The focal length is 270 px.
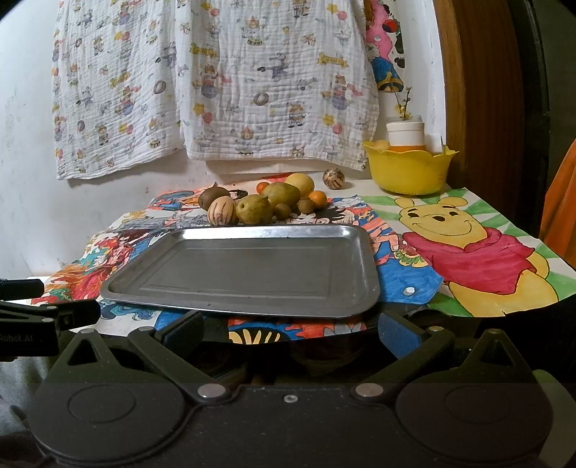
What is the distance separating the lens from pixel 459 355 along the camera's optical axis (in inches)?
2.83

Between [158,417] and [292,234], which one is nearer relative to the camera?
[158,417]

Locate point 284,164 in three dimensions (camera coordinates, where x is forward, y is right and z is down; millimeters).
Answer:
(639, -17, -206)

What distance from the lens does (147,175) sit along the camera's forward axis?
26.01 inches

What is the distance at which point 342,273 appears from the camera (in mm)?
284

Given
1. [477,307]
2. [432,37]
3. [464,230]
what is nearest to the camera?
[477,307]

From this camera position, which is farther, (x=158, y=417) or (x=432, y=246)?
(x=432, y=246)

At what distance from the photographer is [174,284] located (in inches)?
11.54

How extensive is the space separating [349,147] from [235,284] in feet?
1.523

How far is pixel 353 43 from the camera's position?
469 mm

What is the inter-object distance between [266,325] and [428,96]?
2.237 ft

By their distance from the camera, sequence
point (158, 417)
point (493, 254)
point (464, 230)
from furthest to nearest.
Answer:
point (464, 230)
point (493, 254)
point (158, 417)

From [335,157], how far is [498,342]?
597 mm

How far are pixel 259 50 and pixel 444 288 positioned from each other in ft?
2.004

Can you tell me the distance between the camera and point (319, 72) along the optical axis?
520 millimetres

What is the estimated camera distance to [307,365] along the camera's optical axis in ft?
0.663

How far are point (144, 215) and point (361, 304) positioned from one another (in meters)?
0.492

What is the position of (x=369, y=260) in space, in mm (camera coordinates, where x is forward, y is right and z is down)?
(270, 80, 13)

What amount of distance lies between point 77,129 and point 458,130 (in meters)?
1.034

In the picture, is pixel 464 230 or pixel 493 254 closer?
pixel 493 254

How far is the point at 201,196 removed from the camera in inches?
19.66

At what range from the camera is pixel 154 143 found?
585 mm

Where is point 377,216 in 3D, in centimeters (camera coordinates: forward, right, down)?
(39.5, 13.0, -4.9)
